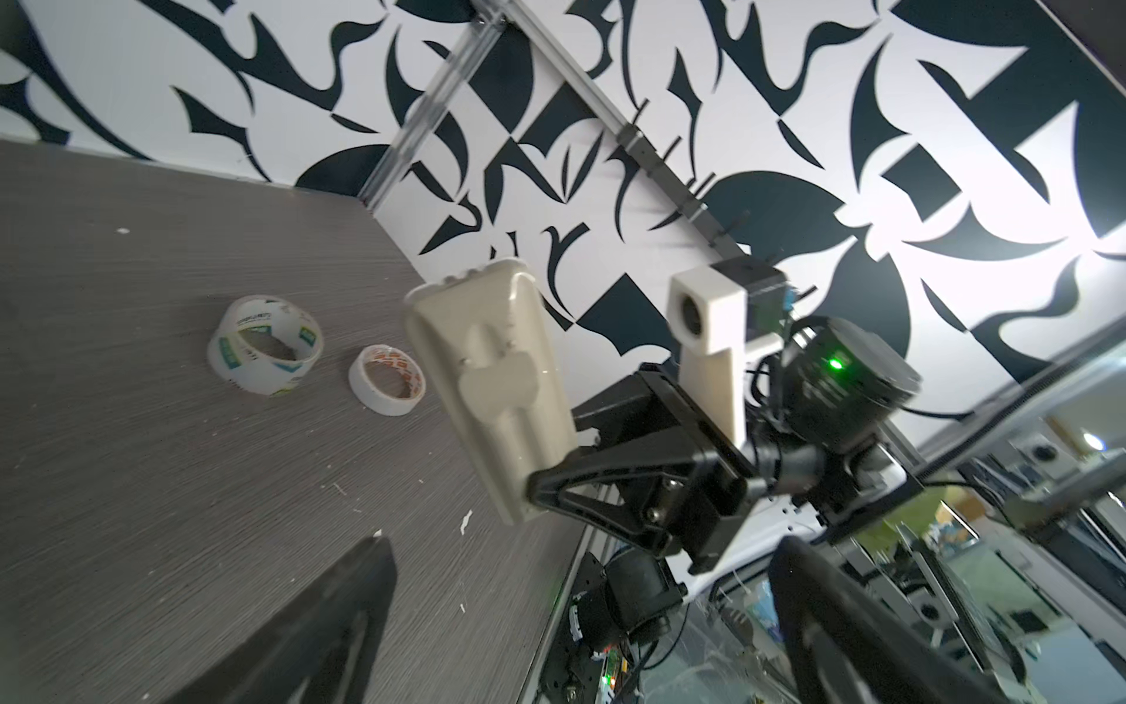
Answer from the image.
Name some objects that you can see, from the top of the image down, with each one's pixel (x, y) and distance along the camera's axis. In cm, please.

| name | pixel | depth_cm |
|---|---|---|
| white masking tape roll | [262, 345] | 42.9 |
| white masking tape roll | [374, 395] | 47.4 |

